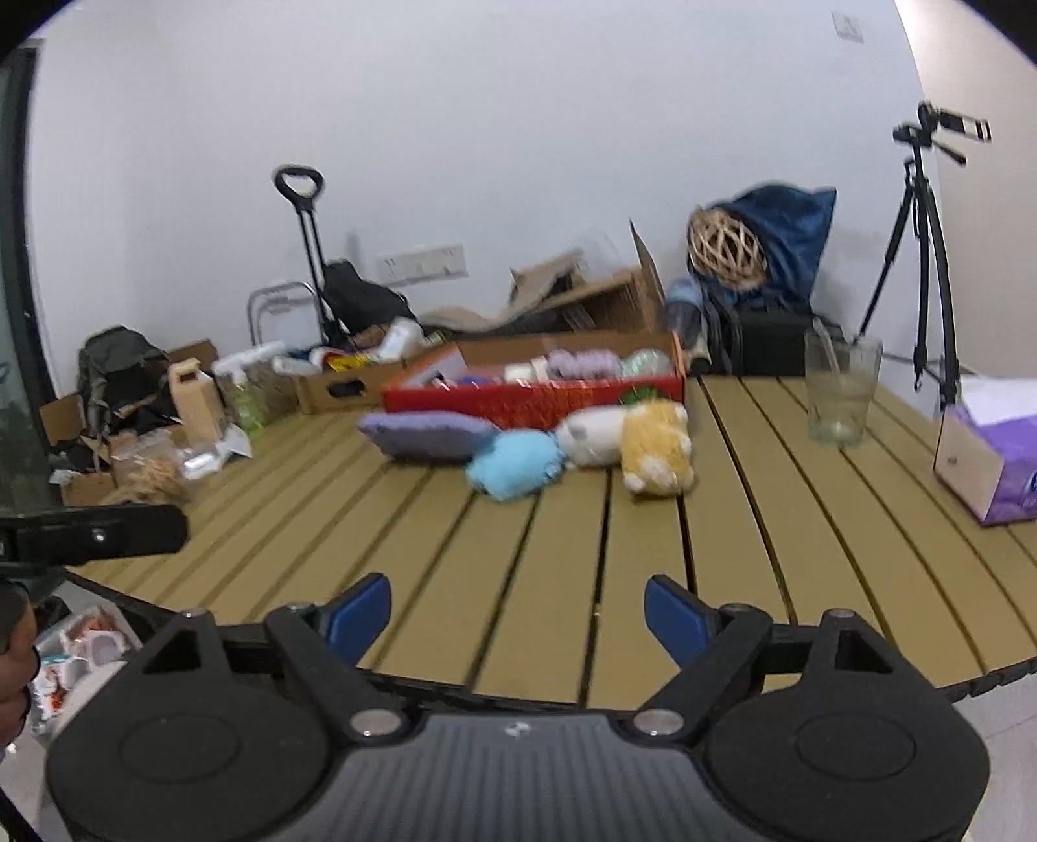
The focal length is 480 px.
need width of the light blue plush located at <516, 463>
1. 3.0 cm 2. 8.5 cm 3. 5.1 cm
2. 8.5 cm
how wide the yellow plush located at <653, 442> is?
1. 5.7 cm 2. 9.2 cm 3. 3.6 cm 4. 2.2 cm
1. 5.7 cm
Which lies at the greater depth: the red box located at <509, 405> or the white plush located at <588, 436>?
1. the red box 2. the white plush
1. the red box
